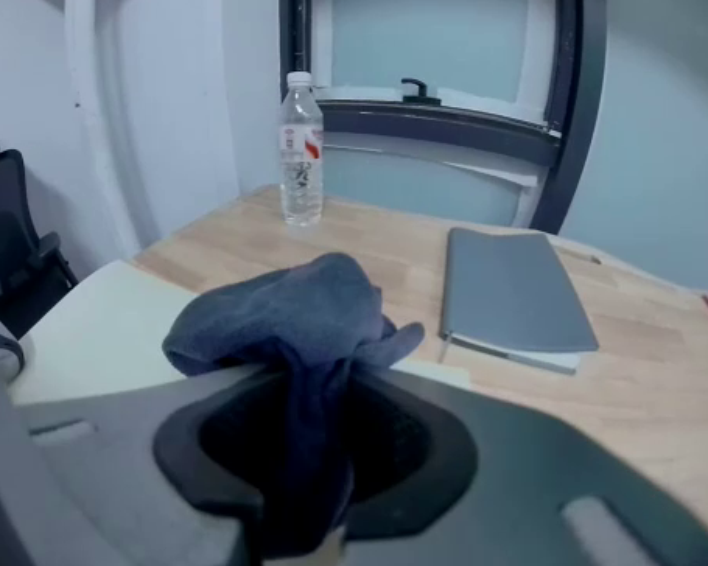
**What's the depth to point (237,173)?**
59.7 cm

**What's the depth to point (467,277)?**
27.0 cm

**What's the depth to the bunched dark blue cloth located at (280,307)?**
10.2 cm

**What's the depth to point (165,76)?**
45.3 cm

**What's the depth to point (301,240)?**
33.7 cm

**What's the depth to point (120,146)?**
73.7 cm

